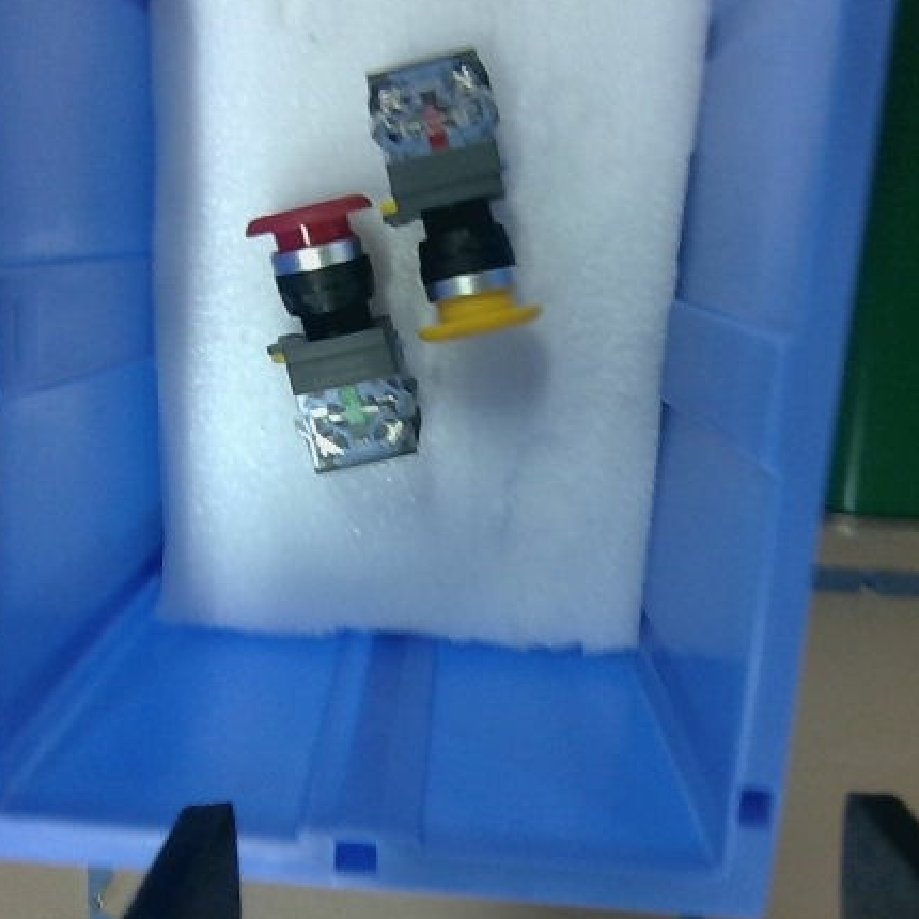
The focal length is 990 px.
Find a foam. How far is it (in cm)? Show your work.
Position in the image: (503, 533)
Opposite edges: (157, 300), (670, 300)
Span in pixels = 670 − 157 = 513 px
Real span ≈ 16.3 cm
Depth = focal length × real span / span in pixels = 990 × 16.3 / 513 = 31.5 cm
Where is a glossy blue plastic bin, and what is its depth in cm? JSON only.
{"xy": [379, 761], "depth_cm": 27.5}
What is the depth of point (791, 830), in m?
0.394
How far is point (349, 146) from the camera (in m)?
0.301
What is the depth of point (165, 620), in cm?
33.6
